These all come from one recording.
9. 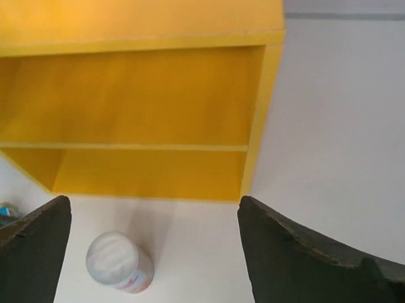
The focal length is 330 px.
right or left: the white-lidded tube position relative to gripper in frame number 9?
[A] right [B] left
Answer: B
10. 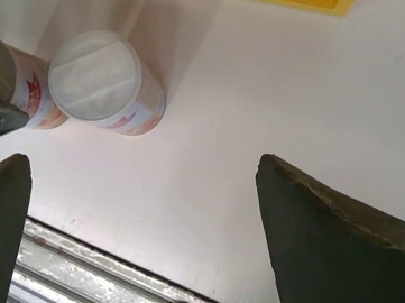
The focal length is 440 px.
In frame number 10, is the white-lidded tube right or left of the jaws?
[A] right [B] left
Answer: B
